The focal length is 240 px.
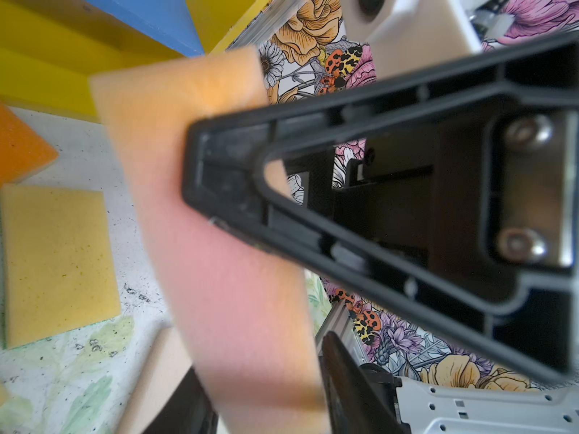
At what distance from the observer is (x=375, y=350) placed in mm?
665

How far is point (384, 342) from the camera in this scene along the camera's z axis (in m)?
0.652

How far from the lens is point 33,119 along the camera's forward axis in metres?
0.223

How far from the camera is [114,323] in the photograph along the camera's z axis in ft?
0.737

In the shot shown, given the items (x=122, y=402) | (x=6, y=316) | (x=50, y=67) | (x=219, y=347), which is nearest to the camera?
(x=219, y=347)

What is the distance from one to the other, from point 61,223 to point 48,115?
123 millimetres

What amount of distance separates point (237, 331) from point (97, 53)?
1.308 ft

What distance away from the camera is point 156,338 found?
0.822 ft

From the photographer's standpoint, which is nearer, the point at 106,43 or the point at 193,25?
the point at 193,25

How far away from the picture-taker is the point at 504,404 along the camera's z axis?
0.294m

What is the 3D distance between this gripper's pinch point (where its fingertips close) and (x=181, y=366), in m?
0.202

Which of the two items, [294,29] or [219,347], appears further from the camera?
[294,29]

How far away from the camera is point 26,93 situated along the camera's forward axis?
0.217 m

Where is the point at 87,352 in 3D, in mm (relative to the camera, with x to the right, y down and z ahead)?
(-174, 109, 202)

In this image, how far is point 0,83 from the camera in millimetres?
202

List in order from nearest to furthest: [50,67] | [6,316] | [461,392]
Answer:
1. [6,316]
2. [50,67]
3. [461,392]

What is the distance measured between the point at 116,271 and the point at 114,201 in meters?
0.075

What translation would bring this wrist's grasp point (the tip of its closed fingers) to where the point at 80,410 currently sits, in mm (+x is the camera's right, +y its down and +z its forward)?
(-159, 95, 92)

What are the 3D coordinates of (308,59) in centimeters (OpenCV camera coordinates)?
(4.6, -38.9, 63.6)

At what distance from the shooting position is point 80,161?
0.246 metres

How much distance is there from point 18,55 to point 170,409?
0.349 meters

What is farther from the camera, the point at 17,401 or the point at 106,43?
the point at 106,43

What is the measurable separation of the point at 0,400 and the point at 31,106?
0.772ft

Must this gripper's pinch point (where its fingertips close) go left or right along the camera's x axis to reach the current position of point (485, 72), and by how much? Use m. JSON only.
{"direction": "right", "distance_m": 0.047}

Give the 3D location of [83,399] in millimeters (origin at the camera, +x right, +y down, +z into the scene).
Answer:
(-167, 137, 190)

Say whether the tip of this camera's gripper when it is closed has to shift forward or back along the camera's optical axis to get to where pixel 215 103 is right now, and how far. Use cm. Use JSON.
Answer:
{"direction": "back", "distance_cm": 4.3}

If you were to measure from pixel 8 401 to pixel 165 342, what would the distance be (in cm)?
10.7
